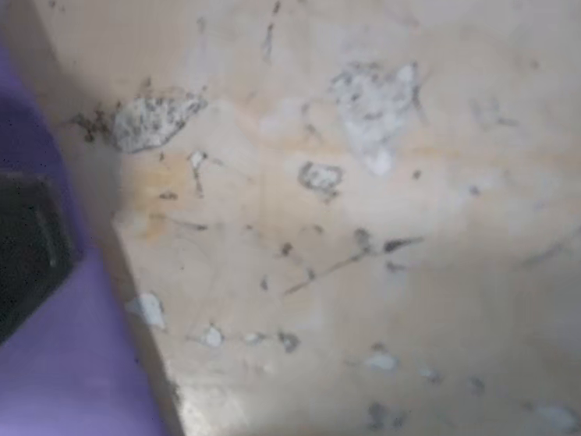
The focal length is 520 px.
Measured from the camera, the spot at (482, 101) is 8 centimeters away.
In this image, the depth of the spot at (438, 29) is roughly 8 centimeters.
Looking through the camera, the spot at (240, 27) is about 8 centimeters away.
